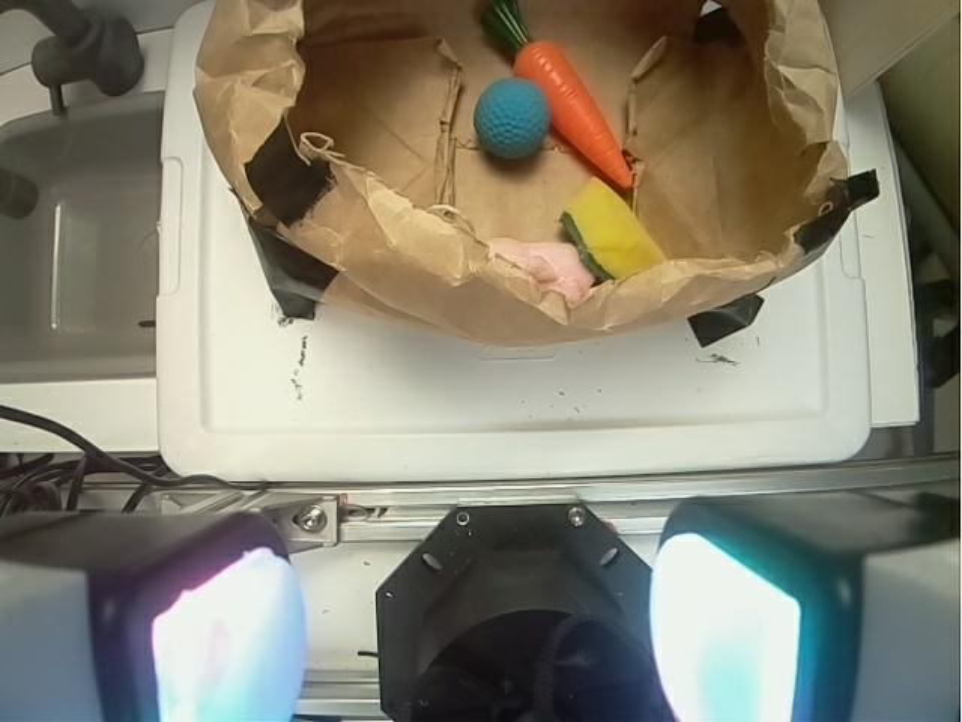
Question: From this photo, how wide is the blue ball (centimetres)?
Answer: 4.0

